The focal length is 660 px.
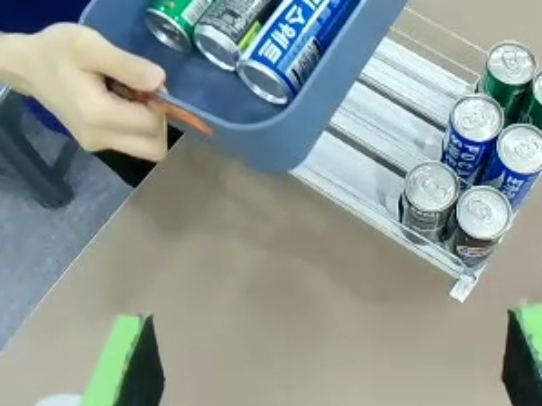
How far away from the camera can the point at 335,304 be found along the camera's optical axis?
69.6cm

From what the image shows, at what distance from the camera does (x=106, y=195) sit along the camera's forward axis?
1750 millimetres

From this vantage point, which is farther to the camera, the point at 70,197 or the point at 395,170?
the point at 70,197

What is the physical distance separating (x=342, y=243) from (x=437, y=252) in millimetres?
104

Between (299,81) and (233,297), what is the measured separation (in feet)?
0.960

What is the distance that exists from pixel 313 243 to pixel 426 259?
0.408 feet

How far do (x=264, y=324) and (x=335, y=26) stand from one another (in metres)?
0.332

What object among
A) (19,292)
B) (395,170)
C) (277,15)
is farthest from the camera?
(19,292)

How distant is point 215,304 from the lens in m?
0.713

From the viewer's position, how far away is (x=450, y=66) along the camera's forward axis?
77.0cm

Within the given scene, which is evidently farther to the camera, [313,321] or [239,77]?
[313,321]

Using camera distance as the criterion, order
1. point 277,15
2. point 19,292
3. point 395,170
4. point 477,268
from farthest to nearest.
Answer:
1. point 19,292
2. point 395,170
3. point 477,268
4. point 277,15

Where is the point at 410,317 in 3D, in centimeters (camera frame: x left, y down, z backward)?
(-14.5, 12.4, -68.0)

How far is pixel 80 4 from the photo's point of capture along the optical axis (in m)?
0.681

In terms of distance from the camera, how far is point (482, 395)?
642 millimetres

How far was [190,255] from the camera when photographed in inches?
28.89

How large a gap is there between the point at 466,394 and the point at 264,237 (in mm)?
277

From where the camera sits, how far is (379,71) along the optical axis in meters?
0.775

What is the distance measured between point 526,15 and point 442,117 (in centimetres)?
19.6

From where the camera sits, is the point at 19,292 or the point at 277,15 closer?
the point at 277,15

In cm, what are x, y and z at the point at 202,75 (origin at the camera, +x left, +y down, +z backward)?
(6.1, -11.0, -56.5)

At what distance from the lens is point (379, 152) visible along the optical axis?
74.0 cm

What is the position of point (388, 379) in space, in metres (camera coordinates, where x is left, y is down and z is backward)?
(-0.119, 0.186, -0.662)
